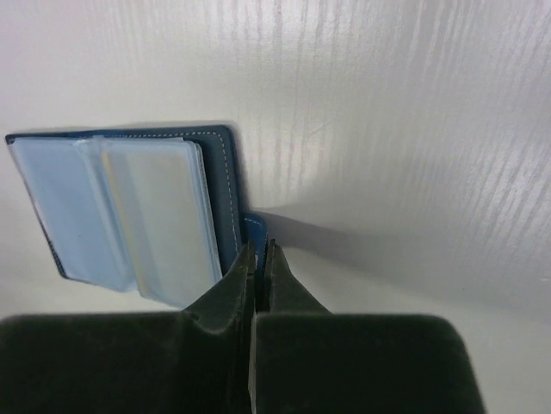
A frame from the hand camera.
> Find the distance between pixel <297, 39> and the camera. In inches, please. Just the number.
4.8
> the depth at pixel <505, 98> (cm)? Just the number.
10.5
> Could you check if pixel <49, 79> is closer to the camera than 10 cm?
no
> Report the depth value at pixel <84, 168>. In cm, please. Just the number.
17.5
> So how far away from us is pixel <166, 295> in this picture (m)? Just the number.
0.192
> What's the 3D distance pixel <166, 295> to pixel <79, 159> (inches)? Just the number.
3.4
